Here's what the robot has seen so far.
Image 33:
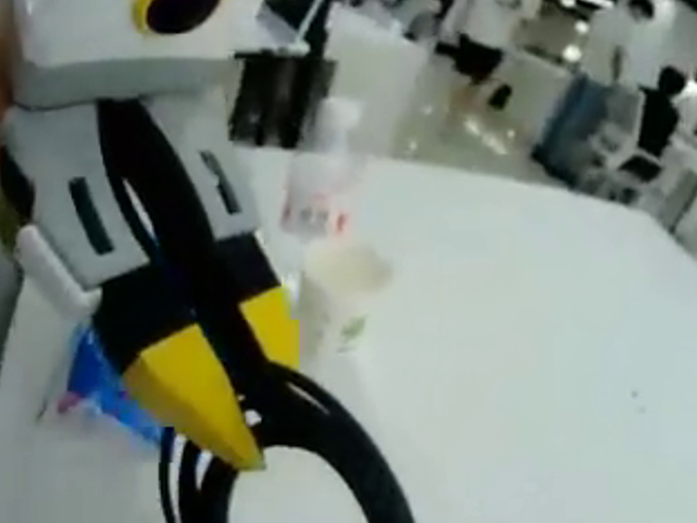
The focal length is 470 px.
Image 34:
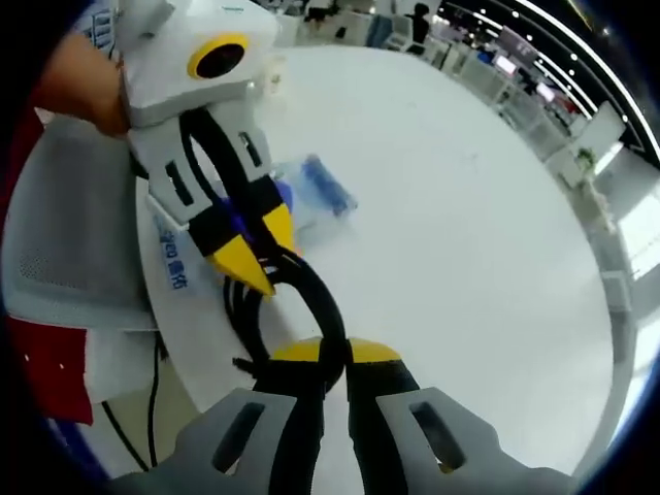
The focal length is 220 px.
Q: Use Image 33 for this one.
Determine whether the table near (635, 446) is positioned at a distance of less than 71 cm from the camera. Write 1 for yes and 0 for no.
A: 1
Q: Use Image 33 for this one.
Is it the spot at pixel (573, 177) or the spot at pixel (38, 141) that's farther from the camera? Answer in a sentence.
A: The spot at pixel (573, 177) is further away.
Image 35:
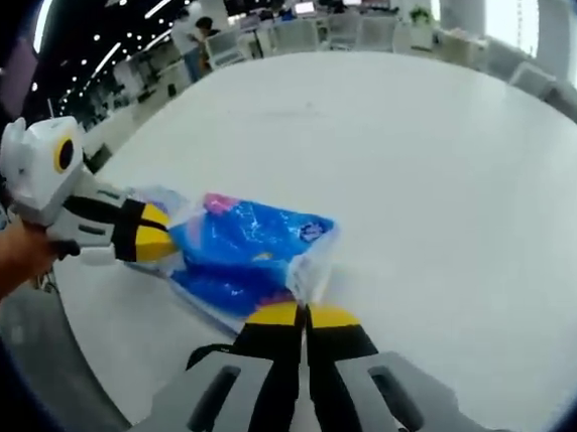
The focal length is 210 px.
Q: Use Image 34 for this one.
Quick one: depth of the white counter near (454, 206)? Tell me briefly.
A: Around 28.8 cm.
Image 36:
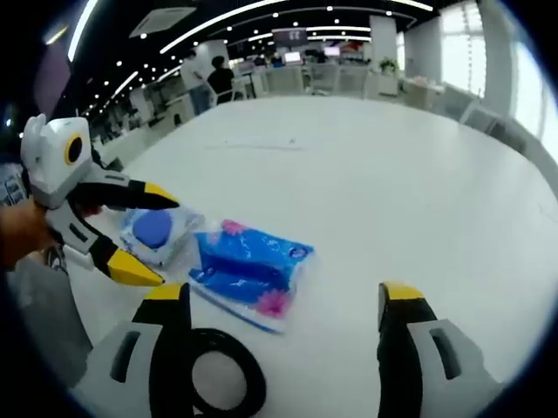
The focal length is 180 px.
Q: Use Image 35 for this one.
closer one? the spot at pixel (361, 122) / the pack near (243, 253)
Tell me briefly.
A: Looks like the pack near (243, 253).
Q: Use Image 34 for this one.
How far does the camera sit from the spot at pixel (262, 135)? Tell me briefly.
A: Depth: 12.5 cm.
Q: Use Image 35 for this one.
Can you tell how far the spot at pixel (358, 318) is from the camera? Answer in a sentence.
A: The spot at pixel (358, 318) sits about 15.3 cm away.
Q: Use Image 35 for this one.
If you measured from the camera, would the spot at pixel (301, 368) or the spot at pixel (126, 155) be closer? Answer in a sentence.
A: The nearer one is the spot at pixel (301, 368).
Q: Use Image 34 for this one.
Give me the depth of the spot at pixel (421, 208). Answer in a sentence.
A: The spot at pixel (421, 208) sits about 27.2 cm away.
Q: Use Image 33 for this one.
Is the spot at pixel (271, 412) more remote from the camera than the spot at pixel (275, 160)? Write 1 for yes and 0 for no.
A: 0
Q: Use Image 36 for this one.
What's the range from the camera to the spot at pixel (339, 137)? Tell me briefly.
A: Roughly 42.7 cm.
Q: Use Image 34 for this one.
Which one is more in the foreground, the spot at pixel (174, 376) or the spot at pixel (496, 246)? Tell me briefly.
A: The spot at pixel (174, 376), it seems.
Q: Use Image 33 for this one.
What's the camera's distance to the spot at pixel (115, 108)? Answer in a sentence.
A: The camera is 14.5 cm from the spot at pixel (115, 108).
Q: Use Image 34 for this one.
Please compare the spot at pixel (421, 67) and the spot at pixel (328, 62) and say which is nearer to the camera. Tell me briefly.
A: the spot at pixel (328, 62)
